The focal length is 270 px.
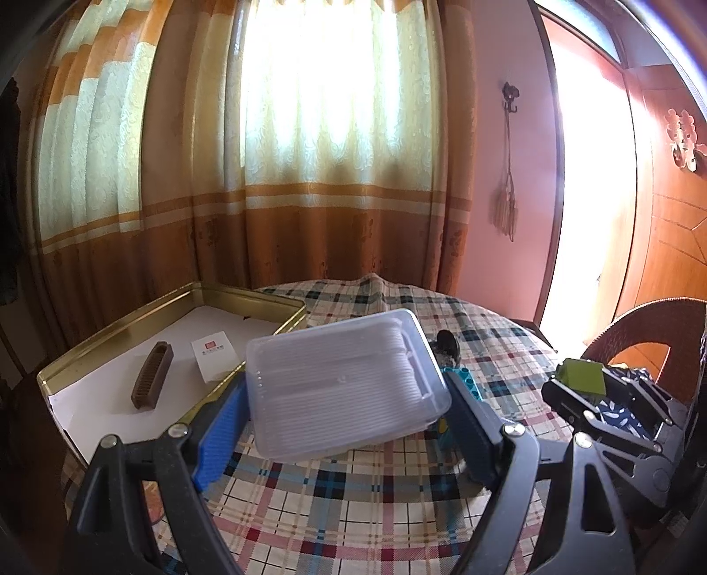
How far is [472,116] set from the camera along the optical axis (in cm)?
52.5

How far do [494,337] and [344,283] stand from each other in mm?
280

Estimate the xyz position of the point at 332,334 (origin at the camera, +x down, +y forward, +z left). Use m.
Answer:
(0.013, 0.115, 0.006)

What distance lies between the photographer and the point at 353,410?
96 millimetres

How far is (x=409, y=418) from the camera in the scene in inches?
3.68

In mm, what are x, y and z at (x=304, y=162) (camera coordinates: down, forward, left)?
(-363, 626, 106)

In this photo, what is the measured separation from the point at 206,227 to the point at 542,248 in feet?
3.919

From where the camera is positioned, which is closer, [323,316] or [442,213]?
[323,316]

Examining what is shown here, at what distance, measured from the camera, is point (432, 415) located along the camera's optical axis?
93 mm

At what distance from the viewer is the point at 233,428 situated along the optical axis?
8.6 centimetres

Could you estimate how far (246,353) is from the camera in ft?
0.352

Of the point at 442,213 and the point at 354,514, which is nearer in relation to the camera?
the point at 354,514

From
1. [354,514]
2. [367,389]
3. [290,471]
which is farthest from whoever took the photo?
[290,471]

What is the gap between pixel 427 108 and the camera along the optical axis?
21.77 inches

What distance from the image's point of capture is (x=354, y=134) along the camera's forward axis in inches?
24.07

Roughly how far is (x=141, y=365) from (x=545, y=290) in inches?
50.45

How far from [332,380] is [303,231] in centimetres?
64.8
